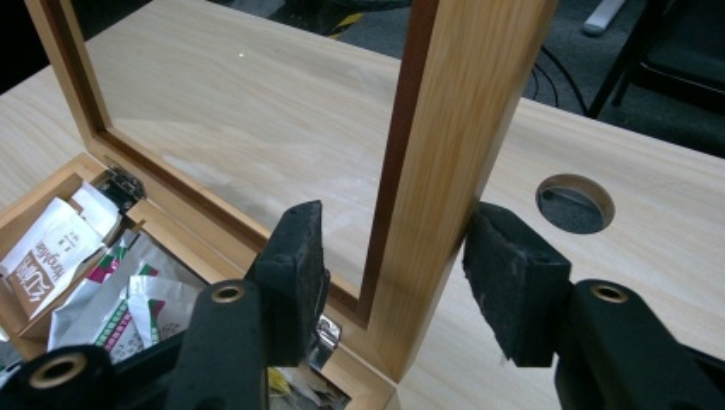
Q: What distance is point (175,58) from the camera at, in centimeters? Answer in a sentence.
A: Looking through the camera, point (175,58) is about 40.6 cm away.
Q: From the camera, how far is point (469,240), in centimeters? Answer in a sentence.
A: From the lens, point (469,240) is about 9.3 cm away.
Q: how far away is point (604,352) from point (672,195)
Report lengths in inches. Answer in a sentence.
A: Going straight from point (672,195) to point (604,352) covers 10.5 in.
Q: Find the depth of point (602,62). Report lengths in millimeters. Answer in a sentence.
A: The range from the camera to point (602,62) is 1238 mm.
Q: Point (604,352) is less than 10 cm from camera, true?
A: Yep.
